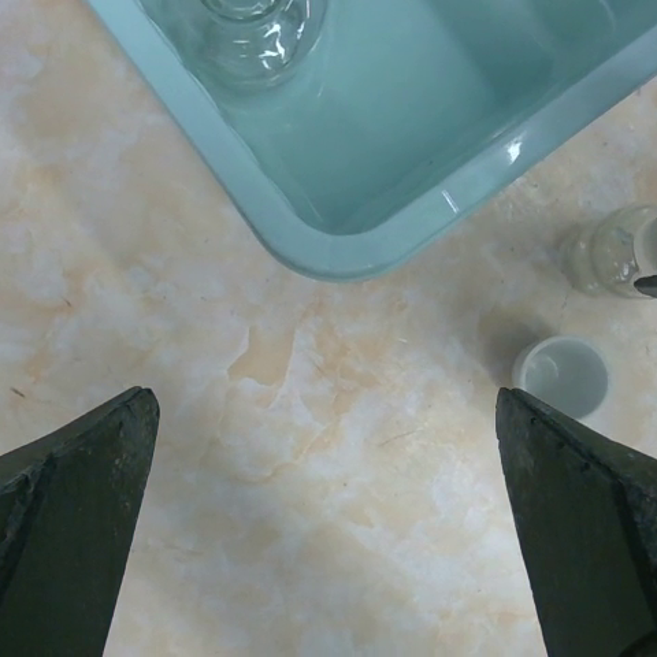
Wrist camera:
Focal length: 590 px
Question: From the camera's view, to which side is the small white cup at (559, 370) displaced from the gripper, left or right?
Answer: right

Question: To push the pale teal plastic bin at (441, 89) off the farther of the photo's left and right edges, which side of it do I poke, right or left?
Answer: right

